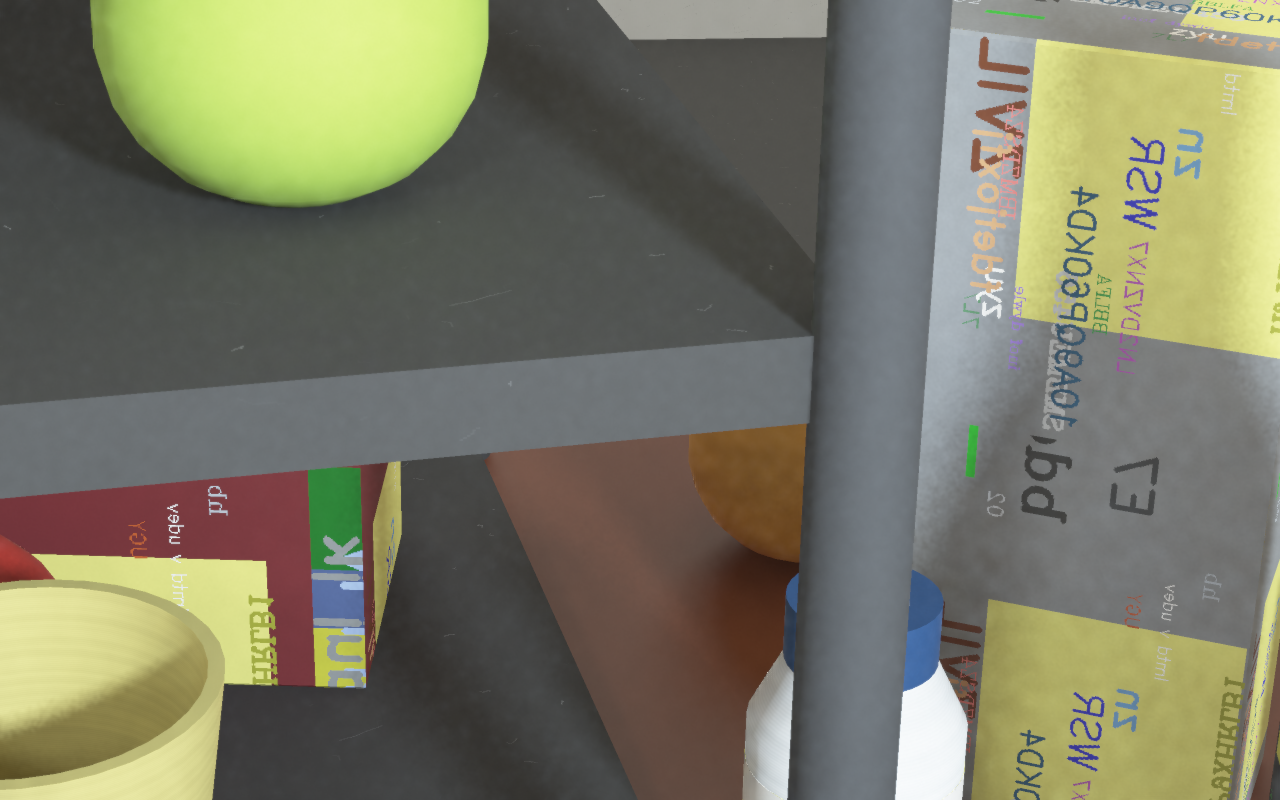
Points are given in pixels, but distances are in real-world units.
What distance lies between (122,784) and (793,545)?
0.896ft

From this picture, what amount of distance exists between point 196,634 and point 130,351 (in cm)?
10.7

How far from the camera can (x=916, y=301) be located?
0.389 meters

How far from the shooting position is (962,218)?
0.522 m

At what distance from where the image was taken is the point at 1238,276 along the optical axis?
507mm

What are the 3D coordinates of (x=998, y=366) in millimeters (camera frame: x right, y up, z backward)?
(71, 7, -532)

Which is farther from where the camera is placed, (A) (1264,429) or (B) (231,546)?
(B) (231,546)

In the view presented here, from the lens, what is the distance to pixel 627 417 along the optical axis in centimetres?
39.3

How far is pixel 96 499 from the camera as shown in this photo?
1.960 feet

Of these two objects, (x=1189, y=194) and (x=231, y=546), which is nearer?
(x=1189, y=194)

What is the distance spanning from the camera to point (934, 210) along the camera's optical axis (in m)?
0.385

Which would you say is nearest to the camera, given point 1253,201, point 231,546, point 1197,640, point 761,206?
point 761,206

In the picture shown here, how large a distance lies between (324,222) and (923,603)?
0.145m

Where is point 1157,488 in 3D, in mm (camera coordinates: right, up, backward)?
(102, -18, -530)

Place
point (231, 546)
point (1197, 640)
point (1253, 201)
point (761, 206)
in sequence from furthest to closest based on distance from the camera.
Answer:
point (231, 546) → point (1197, 640) → point (1253, 201) → point (761, 206)

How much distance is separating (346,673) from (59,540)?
0.235 feet

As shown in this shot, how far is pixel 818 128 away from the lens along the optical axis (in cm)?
380.9

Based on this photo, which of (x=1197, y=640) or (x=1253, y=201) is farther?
(x=1197, y=640)

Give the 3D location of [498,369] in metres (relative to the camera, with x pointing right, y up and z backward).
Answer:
(-0.020, 0.004, -0.385)

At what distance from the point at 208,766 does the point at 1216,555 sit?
203mm

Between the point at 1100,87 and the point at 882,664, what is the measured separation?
142 millimetres

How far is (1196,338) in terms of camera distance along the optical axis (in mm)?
515

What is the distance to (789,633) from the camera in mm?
508
